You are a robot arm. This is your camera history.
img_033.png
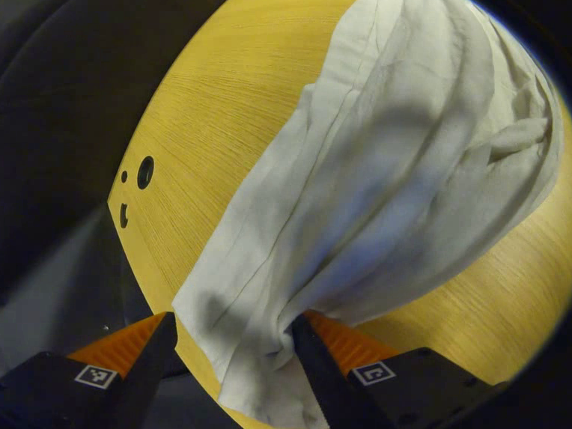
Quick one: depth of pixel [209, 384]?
0.176 m
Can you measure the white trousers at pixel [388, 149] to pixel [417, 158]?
0.019 m
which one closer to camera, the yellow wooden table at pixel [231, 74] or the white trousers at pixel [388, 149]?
the white trousers
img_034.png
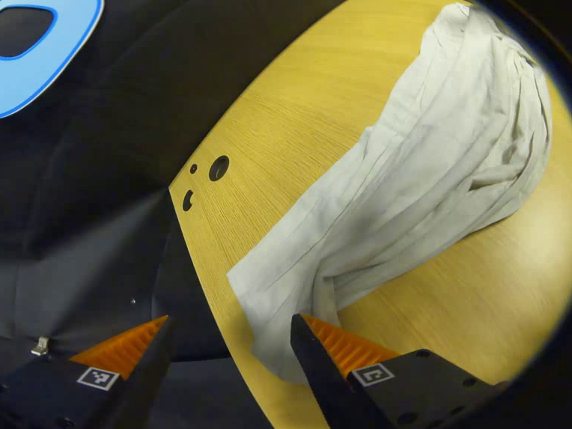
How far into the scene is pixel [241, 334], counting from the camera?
0.256 m
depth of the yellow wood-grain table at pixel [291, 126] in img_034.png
0.360 m
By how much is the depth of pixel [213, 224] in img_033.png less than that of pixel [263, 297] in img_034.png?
0.046 m
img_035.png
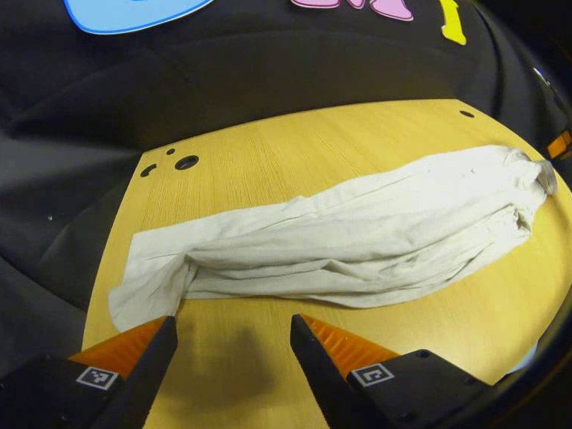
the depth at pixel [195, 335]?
0.199 m
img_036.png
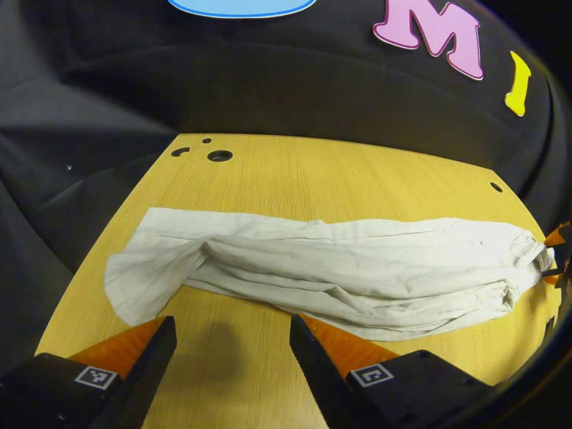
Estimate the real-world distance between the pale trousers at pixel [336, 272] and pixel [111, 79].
0.617 m
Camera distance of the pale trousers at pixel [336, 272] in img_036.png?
0.260 m
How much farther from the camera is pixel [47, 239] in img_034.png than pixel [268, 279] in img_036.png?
0.067 m
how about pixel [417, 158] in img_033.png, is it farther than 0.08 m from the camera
yes
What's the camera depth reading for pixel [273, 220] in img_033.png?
0.175 m
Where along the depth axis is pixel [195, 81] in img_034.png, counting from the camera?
0.359 m
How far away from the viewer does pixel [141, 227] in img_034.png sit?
0.503 m
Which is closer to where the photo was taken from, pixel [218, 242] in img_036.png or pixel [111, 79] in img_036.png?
pixel [218, 242] in img_036.png
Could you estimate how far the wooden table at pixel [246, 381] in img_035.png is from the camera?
0.162 m
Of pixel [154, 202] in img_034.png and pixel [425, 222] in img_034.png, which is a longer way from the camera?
pixel [154, 202] in img_034.png
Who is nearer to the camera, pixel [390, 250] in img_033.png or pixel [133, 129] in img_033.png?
pixel [390, 250] in img_033.png
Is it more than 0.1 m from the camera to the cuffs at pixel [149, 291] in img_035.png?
yes
